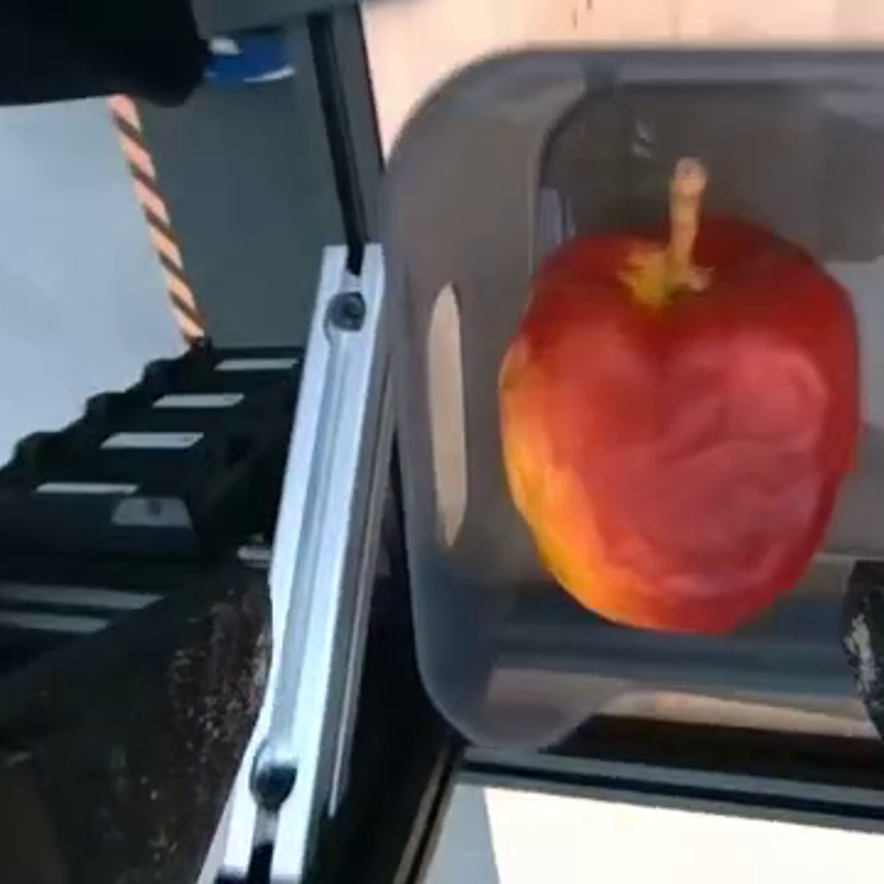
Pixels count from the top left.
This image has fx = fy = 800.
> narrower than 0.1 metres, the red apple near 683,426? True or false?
true
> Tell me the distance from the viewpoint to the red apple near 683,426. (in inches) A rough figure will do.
5 inches
